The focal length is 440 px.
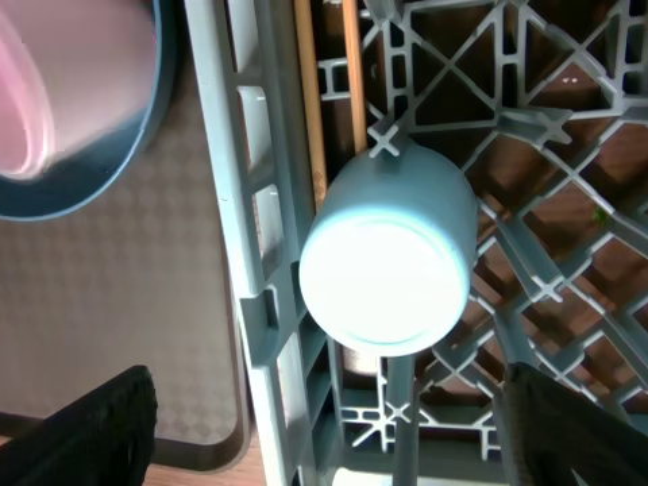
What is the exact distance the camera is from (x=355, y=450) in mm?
280

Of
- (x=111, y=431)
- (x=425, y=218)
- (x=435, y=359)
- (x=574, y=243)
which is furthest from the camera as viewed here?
(x=435, y=359)

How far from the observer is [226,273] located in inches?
10.85

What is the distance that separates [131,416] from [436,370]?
19.8 cm

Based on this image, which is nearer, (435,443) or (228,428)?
(435,443)

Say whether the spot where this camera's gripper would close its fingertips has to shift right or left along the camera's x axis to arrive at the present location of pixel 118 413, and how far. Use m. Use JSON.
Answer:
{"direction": "left", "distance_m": 0.036}

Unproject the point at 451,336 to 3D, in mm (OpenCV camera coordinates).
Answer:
(74, 55, 256)

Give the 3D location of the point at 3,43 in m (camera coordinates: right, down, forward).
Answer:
(-0.120, -0.075, 0.161)

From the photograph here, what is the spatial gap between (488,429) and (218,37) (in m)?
0.250

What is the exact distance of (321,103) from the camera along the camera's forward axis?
225 millimetres

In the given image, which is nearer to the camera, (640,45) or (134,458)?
(134,458)

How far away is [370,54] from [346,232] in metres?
0.114

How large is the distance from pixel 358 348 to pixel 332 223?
46 millimetres

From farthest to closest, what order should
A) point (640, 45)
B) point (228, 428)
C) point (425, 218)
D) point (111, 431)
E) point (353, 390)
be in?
point (228, 428)
point (353, 390)
point (640, 45)
point (425, 218)
point (111, 431)

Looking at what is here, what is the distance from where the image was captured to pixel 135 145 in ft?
0.690

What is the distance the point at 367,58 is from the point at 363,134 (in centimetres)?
3.7

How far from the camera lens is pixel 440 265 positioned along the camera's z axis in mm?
136

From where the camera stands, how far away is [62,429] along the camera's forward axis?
0.065 meters

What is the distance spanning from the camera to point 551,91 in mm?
200

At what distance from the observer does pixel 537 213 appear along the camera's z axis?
0.227m

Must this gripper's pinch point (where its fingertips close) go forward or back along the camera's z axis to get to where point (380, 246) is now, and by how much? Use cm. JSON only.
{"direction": "forward", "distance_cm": 4.4}

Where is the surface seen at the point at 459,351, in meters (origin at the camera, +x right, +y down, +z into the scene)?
(0.076, 0.061, 0.246)

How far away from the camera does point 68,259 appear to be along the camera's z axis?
11.80 inches

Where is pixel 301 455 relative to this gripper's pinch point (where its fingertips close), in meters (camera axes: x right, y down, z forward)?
(-0.010, 0.069, 0.118)

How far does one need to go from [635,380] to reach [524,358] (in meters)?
0.080

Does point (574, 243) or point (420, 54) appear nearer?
point (420, 54)

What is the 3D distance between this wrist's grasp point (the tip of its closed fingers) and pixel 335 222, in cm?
6.3
